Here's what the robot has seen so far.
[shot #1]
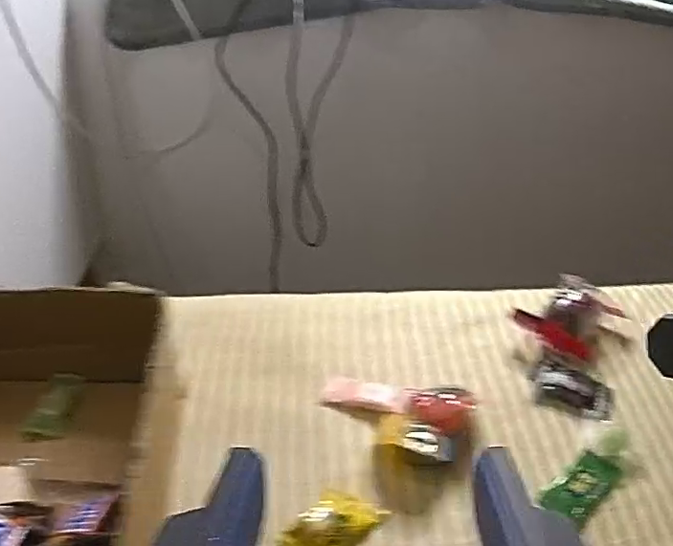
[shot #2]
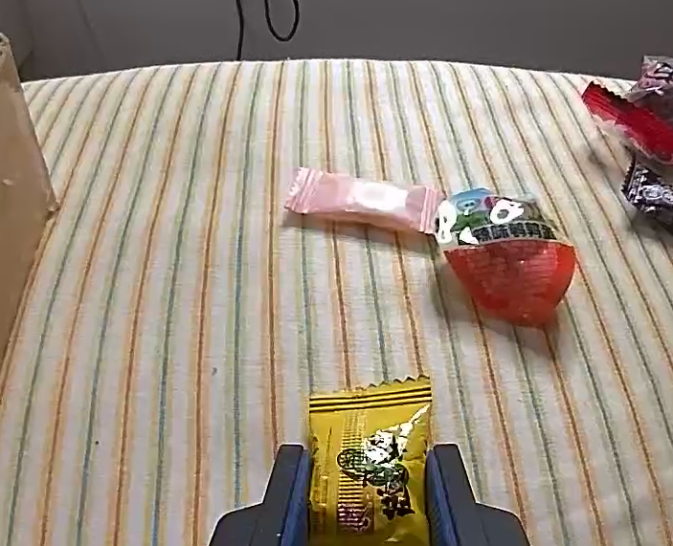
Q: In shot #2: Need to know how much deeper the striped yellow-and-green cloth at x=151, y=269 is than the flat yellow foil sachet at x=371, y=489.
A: 5.8 cm.
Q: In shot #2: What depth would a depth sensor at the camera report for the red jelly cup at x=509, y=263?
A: 15.4 cm.
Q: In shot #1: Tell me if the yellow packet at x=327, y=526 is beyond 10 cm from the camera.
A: Yes.
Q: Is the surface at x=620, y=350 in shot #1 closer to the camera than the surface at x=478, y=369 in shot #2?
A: No.
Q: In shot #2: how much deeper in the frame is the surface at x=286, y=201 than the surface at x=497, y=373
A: 3.6 cm.
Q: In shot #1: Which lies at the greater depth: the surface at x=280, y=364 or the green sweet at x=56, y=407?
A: The surface at x=280, y=364.
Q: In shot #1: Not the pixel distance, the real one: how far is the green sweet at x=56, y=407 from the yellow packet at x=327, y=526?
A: 16.4 cm.
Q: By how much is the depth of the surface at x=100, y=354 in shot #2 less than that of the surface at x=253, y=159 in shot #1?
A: 52.9 cm.
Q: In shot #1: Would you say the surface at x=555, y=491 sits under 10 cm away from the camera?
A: No.
